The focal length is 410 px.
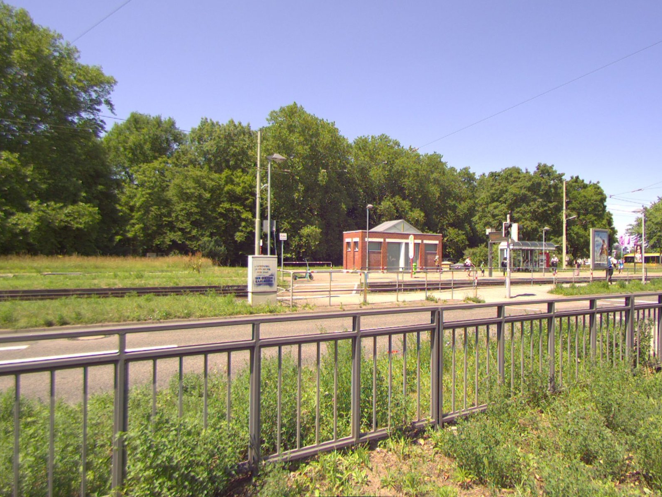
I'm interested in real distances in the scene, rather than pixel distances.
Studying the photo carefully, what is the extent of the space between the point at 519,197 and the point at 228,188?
43.5m

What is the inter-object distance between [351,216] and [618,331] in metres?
65.0

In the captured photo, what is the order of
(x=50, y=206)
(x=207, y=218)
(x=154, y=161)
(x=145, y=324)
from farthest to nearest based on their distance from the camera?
(x=154, y=161)
(x=207, y=218)
(x=50, y=206)
(x=145, y=324)

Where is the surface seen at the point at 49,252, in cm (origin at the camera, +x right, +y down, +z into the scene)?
(-2507, 39, 3799)

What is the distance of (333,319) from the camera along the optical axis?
10.2 m

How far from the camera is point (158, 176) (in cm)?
6003

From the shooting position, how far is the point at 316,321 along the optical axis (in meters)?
9.79

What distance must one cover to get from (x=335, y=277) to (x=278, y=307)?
1242cm

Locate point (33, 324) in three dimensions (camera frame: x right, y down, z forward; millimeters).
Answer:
(-6028, 1495, 8668)

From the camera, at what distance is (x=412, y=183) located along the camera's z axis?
68.3 meters

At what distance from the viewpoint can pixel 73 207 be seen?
38366 millimetres

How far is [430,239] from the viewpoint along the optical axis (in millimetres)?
35860

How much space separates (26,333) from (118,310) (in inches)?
70.4

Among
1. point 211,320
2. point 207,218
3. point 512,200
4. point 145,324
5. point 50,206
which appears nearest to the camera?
point 145,324

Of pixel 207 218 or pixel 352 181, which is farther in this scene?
pixel 352 181

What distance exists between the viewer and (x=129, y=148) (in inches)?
2453

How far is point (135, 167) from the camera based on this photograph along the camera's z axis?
6627 cm

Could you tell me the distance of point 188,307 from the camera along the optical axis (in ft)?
34.0

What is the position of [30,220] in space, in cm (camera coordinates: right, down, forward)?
(-2409, -213, 3435)

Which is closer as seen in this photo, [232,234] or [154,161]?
[232,234]

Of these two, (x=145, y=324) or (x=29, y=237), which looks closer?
(x=145, y=324)

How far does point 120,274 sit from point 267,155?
43.2 ft

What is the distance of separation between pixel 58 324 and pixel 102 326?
2.63 ft
